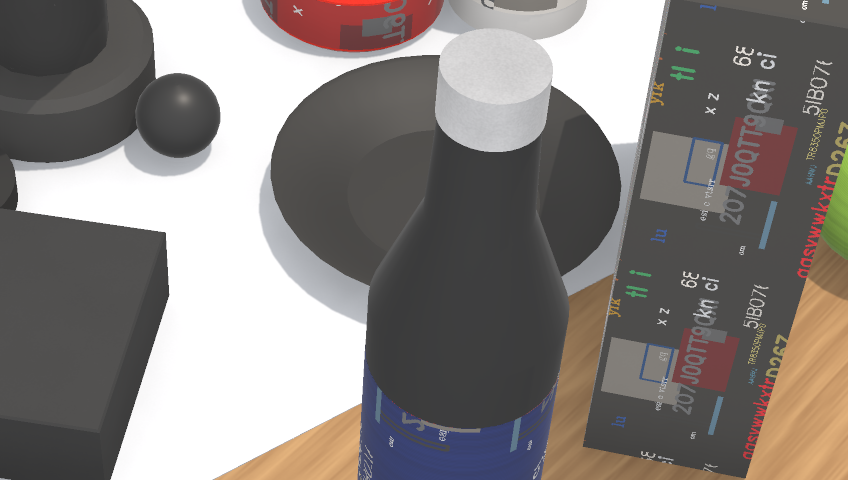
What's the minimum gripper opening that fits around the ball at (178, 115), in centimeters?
About 3.4cm.

